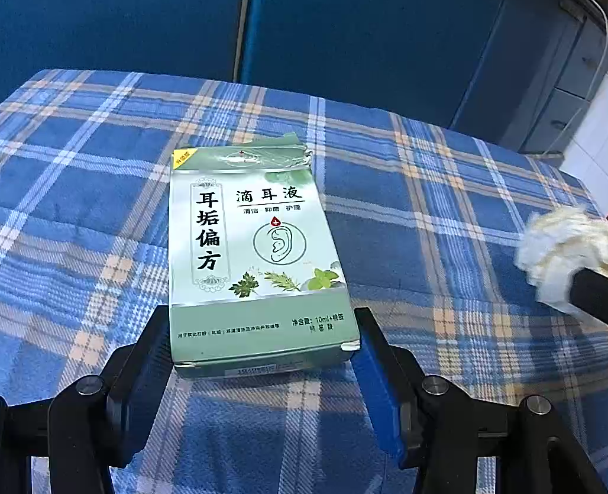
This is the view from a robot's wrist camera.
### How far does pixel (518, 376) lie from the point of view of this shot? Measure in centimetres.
15.1cm

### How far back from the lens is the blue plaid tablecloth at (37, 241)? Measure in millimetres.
141mm

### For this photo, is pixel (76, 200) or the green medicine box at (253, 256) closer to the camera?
the green medicine box at (253, 256)

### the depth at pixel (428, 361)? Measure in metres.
0.149m

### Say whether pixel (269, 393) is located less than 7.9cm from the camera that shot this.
no

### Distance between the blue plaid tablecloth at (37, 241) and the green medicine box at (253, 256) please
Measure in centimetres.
11.3cm

